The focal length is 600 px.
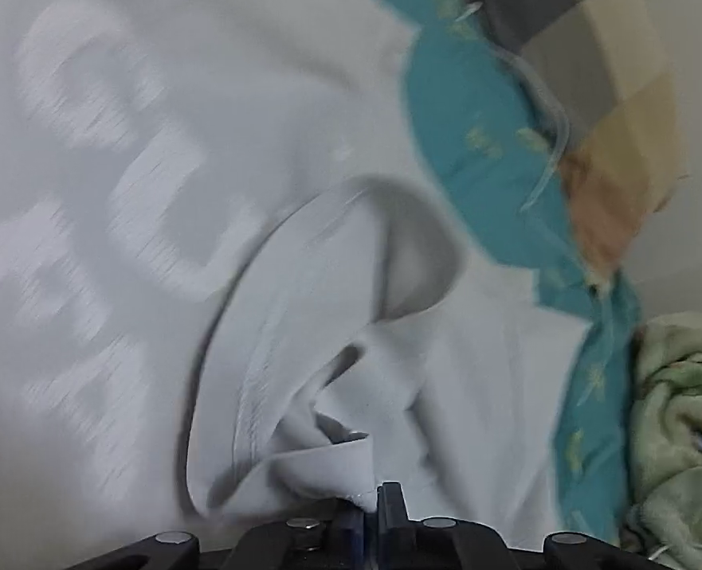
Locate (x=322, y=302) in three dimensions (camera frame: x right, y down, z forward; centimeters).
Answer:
(-1.0, 0.6, 20.2)

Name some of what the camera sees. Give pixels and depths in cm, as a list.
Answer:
- pale sleeve (318, 357): 19.3 cm

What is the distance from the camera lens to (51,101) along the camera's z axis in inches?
5.83

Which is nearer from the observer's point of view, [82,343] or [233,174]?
[82,343]

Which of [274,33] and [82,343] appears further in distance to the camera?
[274,33]

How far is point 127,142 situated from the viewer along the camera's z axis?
6.69 inches

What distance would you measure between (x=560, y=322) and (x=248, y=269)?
21.8cm

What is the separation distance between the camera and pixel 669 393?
28.37 inches

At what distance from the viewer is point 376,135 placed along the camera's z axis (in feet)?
1.057

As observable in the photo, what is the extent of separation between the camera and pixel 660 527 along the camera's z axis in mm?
522

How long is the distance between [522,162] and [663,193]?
0.521 meters

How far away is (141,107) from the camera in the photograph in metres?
0.178

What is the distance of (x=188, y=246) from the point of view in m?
0.178

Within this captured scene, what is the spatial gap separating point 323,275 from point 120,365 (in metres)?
0.083

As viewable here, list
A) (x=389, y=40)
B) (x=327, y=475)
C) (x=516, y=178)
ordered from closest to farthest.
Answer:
1. (x=327, y=475)
2. (x=389, y=40)
3. (x=516, y=178)

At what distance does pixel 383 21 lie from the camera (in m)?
0.344

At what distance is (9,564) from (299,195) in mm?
168

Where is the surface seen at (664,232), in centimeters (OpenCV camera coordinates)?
(70.4, -13.6, 121.5)
